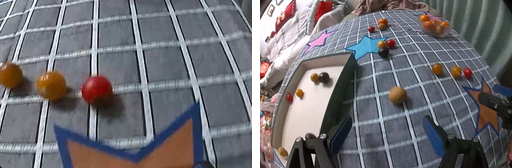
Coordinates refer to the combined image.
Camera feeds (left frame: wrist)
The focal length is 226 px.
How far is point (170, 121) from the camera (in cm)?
14.9
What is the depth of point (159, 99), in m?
0.160
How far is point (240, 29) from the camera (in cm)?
17.6
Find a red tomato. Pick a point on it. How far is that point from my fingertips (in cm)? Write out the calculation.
Where the fingertips would meet: pixel (98, 161), depth ≈ 12.9 cm
Red tomato: pixel (97, 89), depth ≈ 15.4 cm
Forward = object depth − fingertip depth = 15.4 − 12.9 = 2.5 cm
Right of the fingertips ≈ -0.1 cm
Down from the fingertips ≈ -4.3 cm
Distance = √(forward² + right² + down²) = √(2.5² + (-0.1)² + (-4.3)²) = 5.0 cm
